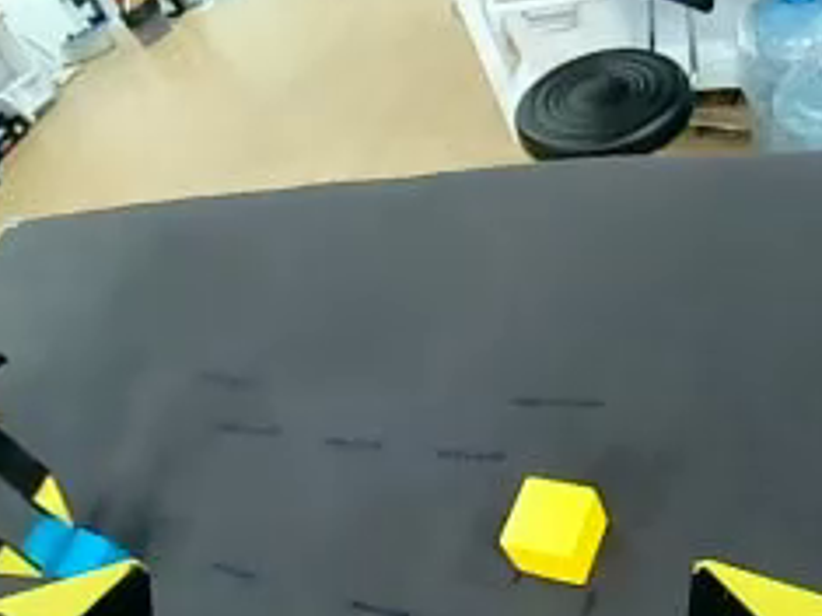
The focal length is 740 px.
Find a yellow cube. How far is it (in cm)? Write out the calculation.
Location: (557, 523)
Endpoints: (537, 576), (570, 484)
Size in the image = sqrt((570 - 537)**2 + (576 - 484)**2) = 98 px
Actual size ~ 3.9 cm
Depth = focal length * actual size / size in the image = 740 * 3.9 / 98 = 29.4 cm
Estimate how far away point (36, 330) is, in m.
0.62
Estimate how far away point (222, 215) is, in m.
0.61
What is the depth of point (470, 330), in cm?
40.2
